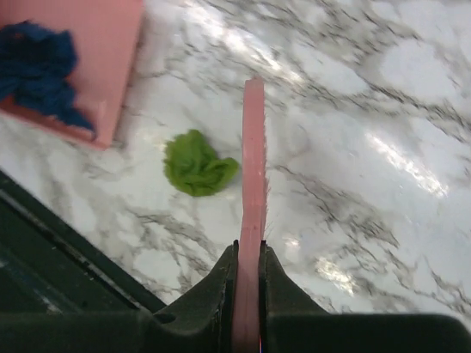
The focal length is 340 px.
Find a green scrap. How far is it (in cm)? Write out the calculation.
Pixel: (192, 167)
Edge pixels: (177, 188), (210, 147)
Size in pixels = √((210 − 177)² + (188 − 147)²) = 53 px
Physical size ≈ 5.3 cm
Depth = focal length × physical size ÷ size in pixels = 340 × 5.3 ÷ 53 = 34.0 cm
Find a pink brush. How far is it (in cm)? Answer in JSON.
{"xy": [254, 148], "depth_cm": 15.3}
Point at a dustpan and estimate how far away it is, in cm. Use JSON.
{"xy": [103, 26], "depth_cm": 30.4}
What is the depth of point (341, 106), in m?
0.301
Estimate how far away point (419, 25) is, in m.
0.278
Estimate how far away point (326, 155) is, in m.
0.311
